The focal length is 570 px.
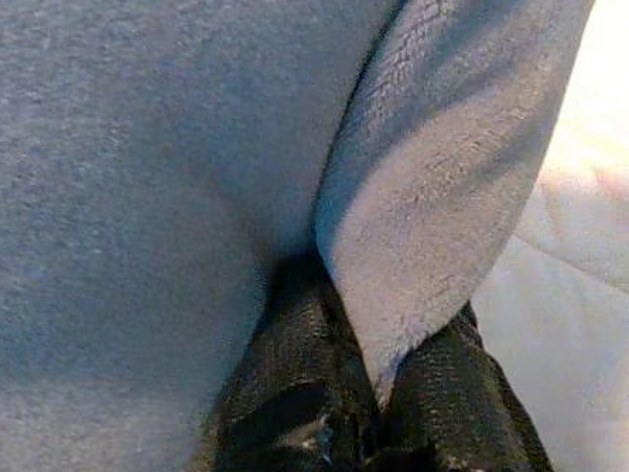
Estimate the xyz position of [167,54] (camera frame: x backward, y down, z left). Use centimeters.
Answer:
(-6.2, -2.0, 1.6)

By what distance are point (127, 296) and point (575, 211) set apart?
0.951 ft

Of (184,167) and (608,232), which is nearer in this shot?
(184,167)

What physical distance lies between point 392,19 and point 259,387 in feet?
0.161

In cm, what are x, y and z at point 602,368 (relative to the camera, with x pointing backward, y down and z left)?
(-25.6, 5.9, -12.8)

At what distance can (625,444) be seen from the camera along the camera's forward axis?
24.0cm

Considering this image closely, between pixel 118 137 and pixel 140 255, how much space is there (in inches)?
0.55

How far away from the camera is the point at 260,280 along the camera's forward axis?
0.266 ft

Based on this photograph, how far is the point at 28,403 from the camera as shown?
0.066 metres

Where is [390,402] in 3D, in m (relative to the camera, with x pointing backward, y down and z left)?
(-0.069, 0.020, -0.009)

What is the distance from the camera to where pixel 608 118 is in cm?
34.4

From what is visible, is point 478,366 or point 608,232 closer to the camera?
point 478,366

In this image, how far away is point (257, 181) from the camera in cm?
7.5

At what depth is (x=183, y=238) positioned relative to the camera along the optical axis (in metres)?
0.071

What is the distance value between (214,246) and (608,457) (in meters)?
0.232

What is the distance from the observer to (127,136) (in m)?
0.062

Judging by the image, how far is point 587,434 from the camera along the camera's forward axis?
0.245 m

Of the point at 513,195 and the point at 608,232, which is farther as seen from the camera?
the point at 608,232

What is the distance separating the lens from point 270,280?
8.2 centimetres
